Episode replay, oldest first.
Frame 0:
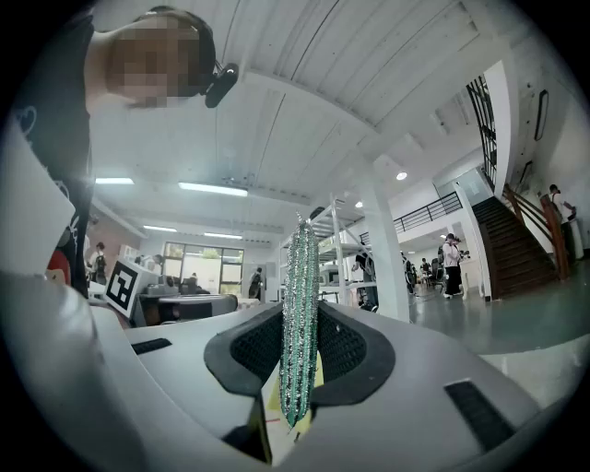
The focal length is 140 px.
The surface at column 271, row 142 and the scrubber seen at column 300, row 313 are 216 cm apart.
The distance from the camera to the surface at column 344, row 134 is 162 cm.
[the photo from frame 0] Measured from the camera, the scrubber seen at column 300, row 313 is 8 cm away.
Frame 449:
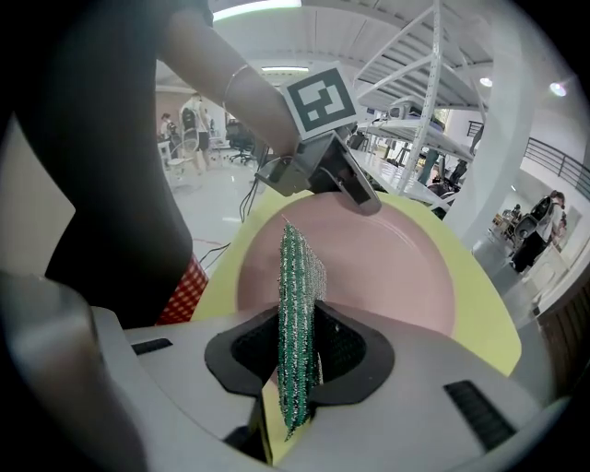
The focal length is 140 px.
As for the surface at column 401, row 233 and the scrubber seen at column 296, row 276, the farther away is the surface at column 401, row 233.
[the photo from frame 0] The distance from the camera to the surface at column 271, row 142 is 172 cm.
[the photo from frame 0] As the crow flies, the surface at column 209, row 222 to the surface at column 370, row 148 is 437 cm.
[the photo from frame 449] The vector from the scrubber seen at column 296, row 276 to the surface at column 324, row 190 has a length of 14 cm.
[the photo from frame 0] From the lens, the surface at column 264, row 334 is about 7 cm away.
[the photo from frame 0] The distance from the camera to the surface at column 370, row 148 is 161 cm.
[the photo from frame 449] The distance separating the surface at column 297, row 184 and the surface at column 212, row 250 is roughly 113 cm.
